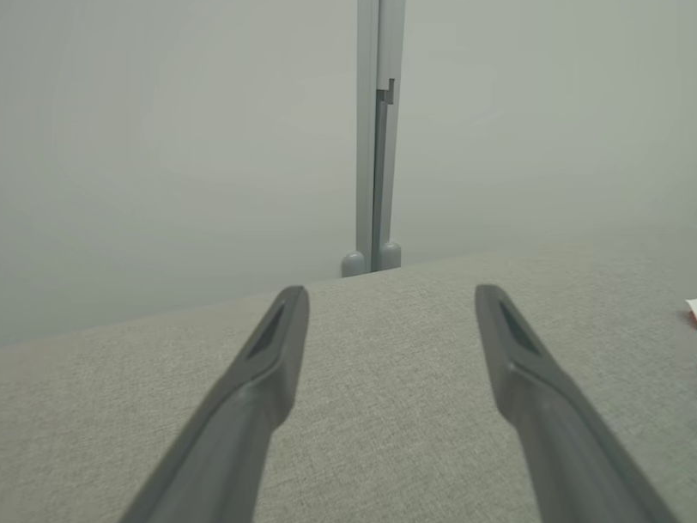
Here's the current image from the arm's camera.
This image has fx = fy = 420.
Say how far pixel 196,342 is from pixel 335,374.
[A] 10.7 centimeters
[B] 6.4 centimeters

A

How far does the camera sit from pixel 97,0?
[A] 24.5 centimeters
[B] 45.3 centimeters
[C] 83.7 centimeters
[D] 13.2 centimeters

B

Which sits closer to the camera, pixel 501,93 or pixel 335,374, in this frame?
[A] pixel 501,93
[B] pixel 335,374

B

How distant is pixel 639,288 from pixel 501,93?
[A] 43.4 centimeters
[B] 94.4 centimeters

A

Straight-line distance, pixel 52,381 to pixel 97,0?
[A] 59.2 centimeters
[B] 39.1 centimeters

B

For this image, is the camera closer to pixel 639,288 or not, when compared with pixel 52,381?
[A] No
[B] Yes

A

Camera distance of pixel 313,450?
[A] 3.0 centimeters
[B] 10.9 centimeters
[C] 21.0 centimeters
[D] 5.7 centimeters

C

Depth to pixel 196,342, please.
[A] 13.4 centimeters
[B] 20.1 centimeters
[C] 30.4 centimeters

C

